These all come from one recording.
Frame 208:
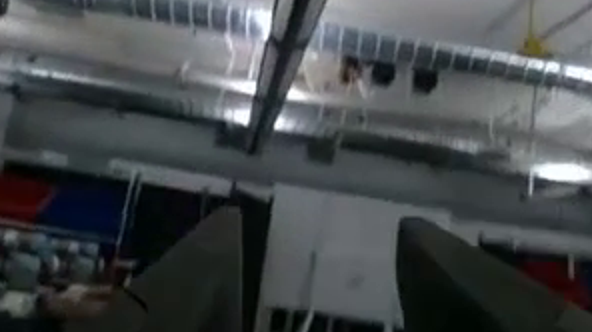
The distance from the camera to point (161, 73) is 15.6 ft.
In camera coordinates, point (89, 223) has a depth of 13.5 ft.
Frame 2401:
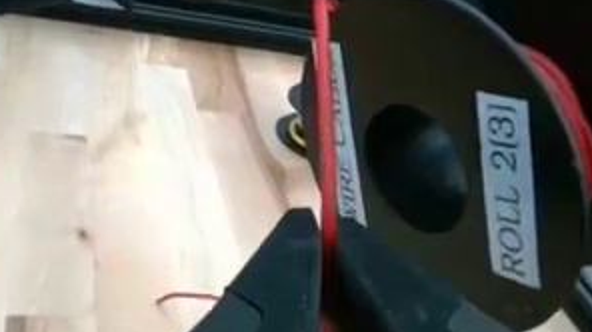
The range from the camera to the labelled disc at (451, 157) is 0.4 ft.
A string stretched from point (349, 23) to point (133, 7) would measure 1.6 ft.
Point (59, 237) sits 1.2 ft from the camera.
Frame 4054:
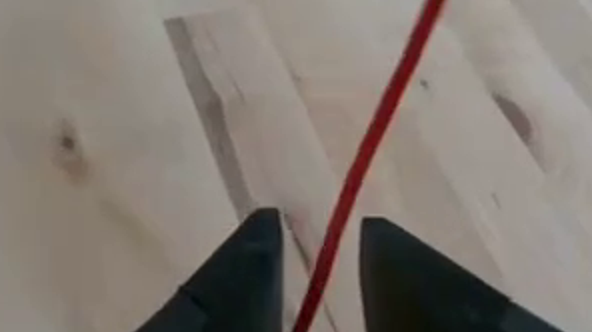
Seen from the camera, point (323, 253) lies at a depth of 0.7 ft.
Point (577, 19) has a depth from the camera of 1.1 ft.
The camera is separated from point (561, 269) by 0.8 ft.
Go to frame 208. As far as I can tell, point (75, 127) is 15.5 ft from the camera.
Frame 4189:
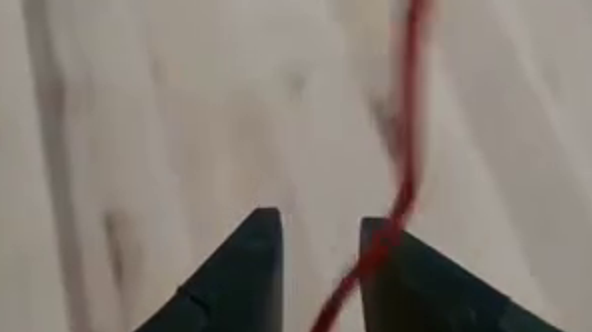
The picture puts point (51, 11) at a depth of 0.8 ft.
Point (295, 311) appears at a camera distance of 0.8 ft.
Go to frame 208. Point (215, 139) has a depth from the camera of 15.9 ft.
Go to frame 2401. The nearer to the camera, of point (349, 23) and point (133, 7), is point (349, 23).
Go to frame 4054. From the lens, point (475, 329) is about 0.2 ft away.
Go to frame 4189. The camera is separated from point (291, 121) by 0.9 ft.
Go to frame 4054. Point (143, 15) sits 0.9 ft from the camera.
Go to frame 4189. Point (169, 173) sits 0.8 ft from the camera.
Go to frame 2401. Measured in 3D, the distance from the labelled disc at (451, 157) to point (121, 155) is 1.2 ft.
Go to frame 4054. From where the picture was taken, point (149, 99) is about 0.8 ft away.
